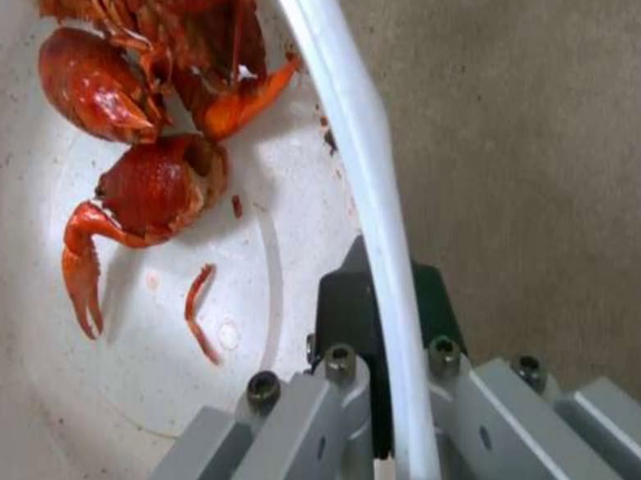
Prompt: Depth reading at the spot at pixel (620,125)?
Response: About 0.581 meters from the camera.

Prompt: Which is further into the scene, the spot at pixel (527,284) or the spot at pixel (623,209)?
Response: The spot at pixel (527,284) is the more distant one.

Prompt: Does the spot at pixel (600,319) lie beyond 0.3 meters of the camera? Write 1 for yes and 0 for no.
Response: 1

Prompt: How far is the spot at pixel (478,56) from where the picture was taken?
Response: Approximately 0.653 meters.

Prompt: Estimate depth: the spot at pixel (455,183).
Response: That's 0.721 meters.

